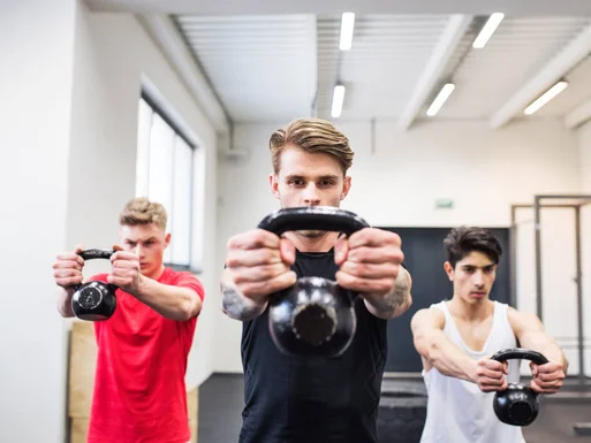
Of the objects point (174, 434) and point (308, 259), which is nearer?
point (308, 259)

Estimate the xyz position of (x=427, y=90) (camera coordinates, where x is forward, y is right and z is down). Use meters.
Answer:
(6.29, 1.62, -1.60)

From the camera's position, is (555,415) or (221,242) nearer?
(555,415)

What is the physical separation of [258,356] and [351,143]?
696cm

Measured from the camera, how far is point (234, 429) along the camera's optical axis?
4830mm

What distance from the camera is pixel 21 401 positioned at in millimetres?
2875

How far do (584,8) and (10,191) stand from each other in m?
3.82

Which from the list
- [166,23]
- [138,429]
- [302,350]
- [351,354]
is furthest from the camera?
[166,23]

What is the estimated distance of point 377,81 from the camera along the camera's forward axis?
6439mm

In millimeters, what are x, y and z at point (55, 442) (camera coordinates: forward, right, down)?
(2860, -1305, 1205)

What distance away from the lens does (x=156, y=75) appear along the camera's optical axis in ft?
16.3

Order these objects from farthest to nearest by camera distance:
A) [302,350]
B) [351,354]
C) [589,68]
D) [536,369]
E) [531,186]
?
1. [531,186]
2. [589,68]
3. [536,369]
4. [351,354]
5. [302,350]

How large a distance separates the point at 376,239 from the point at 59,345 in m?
2.61

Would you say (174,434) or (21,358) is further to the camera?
(21,358)

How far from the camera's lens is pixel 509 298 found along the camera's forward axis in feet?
24.1

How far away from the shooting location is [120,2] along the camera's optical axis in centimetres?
341

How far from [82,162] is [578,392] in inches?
247

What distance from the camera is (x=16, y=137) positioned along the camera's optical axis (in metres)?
3.00

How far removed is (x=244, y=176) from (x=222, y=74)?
6.74ft

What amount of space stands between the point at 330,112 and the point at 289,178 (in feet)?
21.9

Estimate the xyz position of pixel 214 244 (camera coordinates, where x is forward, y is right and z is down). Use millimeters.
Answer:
(7842, -1214, 347)

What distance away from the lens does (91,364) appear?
2.93 metres

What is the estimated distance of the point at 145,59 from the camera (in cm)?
468
